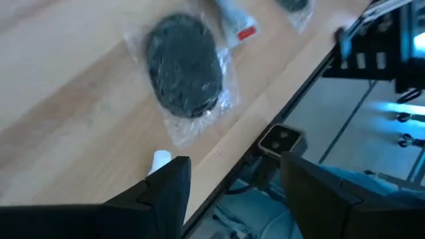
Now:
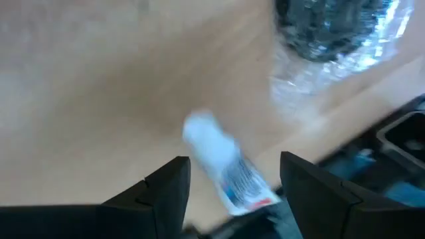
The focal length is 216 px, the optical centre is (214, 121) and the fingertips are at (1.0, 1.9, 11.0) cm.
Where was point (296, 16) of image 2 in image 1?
[170, 98]
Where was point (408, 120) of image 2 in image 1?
[271, 131]
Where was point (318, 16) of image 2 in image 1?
[181, 96]
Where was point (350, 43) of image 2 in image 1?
[209, 104]
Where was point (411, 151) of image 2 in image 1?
[275, 149]
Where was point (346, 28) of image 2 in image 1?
[201, 98]
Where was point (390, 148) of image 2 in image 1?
[266, 150]
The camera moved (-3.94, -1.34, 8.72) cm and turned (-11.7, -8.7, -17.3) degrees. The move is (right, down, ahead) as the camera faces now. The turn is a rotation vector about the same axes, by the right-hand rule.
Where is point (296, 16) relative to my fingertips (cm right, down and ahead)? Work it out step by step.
Same point in image 1: (170, 98)
Lens distortion: small
With the camera's turn undone = (170, 98) rotated by (11.7, 8.7, 17.3) degrees = (218, 45)
Disparity in x = 218 − 296 = -78 px
Pixels from centre = 218 − 214 = 4 px
Depth = (focal length × move right − pixels from centre × move ahead) / disparity = (216 × (-3.94) − 4 × 8.72) / (-78) = (-851.04 − 34.88) / (-78) = -885.92 / (-78) = 11.4 cm
Right of the camera = (x − centre x) × depth / focal length = (296 − 214) × 11.4 / 216 = 4.3 cm
Down from the camera = (y − centre y) × depth / focal length = (16 − 121) × 11.4 / 216 = -5.5 cm
Offset = (right, down, depth) − fingertips = (4.3, -5.5, 11.4) − (1.0, 1.9, 11.0) = (3.3, -7.4, 0.4) cm
Between the fingers? no
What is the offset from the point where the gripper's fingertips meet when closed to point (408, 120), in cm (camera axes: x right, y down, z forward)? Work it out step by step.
Same point in image 1: (271, 131)
Lens distortion: small
With the camera's turn undone = (271, 131) rotated by (11.7, 8.7, 17.3) degrees = (309, 109)
Disparity in x = 309 − 408 = -99 px
Pixels from centre = 309 − 214 = 95 px
Depth = (focal length × move right − pixels from centre × move ahead) / disparity = (216 × (-3.94) − 95 × 8.72) / (-99) = (-851.04 − 828.4) / (-99) = -1679.44 / (-99) = 17.0 cm
Right of the camera ≈ 15.5 cm
Down from the camera ≈ -0.1 cm
Offset = (right, down, depth) − fingertips = (15.5, -0.1, 17.0) − (1.0, 1.9, 11.0) = (14.5, -2.0, 6.0) cm
Between the fingers? no
